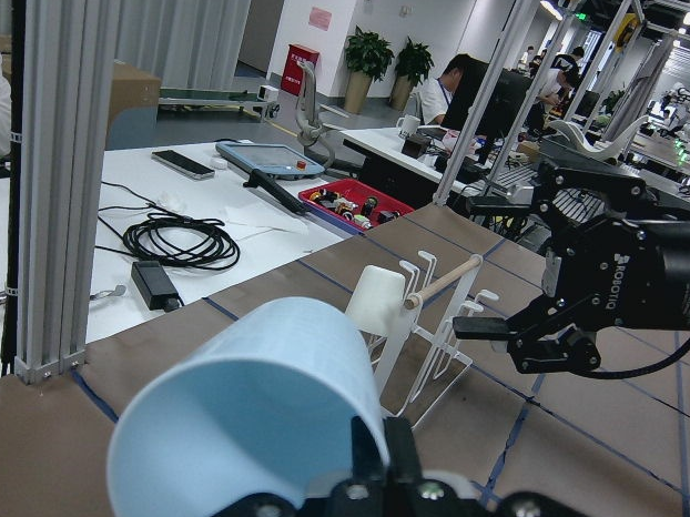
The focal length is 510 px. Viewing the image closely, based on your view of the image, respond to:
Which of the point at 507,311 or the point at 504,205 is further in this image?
the point at 507,311

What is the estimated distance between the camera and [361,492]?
11.2 centimetres

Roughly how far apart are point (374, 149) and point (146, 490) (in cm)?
219.0

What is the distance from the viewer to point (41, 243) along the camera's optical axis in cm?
46.8

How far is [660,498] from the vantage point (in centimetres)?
69.9

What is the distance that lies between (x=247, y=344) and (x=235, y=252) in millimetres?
960

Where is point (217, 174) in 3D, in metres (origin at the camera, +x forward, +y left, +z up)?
(1.423, 0.350, 0.231)

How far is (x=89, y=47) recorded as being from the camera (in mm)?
421

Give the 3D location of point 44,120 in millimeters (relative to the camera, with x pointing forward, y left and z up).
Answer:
(419, 243, 112)

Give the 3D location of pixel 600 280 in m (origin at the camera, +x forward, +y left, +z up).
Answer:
(0.339, -0.169, -0.014)

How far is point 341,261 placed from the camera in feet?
3.381

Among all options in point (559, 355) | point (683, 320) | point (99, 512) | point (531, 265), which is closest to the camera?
point (683, 320)

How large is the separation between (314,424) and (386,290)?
47.3 centimetres

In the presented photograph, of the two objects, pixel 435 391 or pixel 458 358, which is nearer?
pixel 435 391

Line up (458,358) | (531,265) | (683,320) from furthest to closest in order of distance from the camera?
1. (531,265)
2. (458,358)
3. (683,320)

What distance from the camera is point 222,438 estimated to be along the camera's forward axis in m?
0.181

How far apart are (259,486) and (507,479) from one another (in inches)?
22.02

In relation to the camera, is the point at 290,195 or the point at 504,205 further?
the point at 290,195

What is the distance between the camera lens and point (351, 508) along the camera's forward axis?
0.107m

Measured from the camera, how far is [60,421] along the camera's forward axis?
0.521 meters

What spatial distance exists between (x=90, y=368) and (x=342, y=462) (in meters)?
0.501

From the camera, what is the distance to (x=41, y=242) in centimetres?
46.8

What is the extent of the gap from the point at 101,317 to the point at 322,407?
2.251ft
